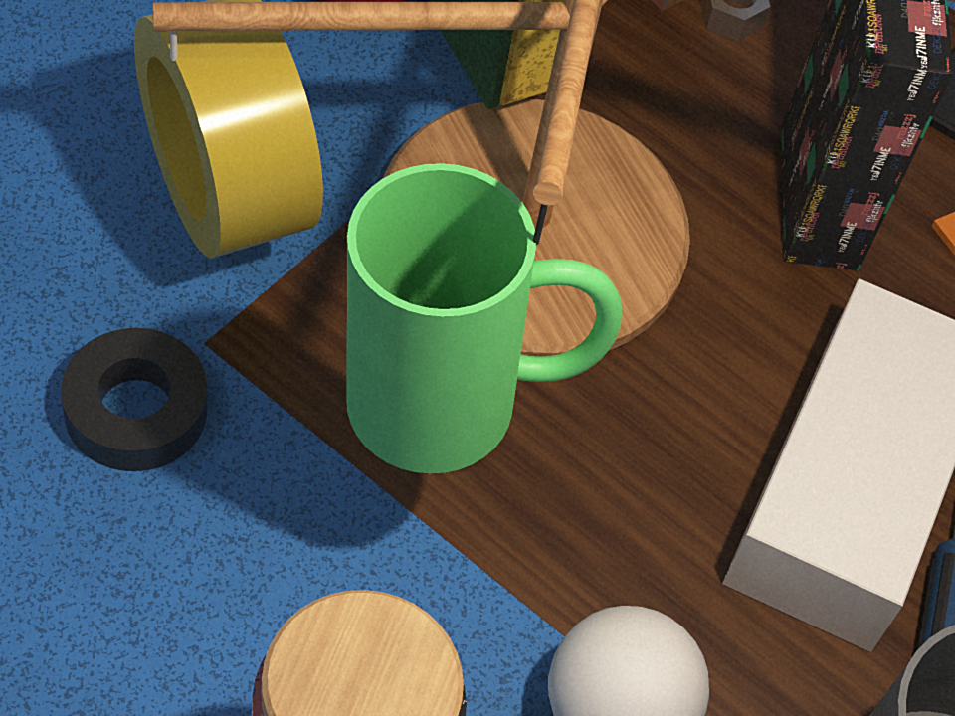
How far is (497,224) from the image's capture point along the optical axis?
2.375 ft

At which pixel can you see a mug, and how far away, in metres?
(456, 358), 0.700 metres

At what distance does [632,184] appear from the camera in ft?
3.206

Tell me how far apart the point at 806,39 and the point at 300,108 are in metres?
0.349

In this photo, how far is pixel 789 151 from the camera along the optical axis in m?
0.998

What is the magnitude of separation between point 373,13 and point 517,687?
29.4 cm

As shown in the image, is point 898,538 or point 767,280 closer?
point 898,538

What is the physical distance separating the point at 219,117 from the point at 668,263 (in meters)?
0.247

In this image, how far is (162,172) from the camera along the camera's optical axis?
92.4 centimetres

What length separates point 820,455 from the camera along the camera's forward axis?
2.824ft

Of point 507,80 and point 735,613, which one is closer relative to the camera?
point 735,613

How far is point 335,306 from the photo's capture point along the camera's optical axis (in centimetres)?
93.4

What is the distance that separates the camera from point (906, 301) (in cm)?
91.2

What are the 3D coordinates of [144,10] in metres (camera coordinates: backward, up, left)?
(-1.022, 0.182, 0.174)

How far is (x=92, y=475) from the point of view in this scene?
871mm

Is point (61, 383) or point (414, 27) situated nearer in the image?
point (414, 27)

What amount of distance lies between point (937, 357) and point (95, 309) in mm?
393

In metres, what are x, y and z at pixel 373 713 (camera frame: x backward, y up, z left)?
(-0.675, -0.123, 0.036)
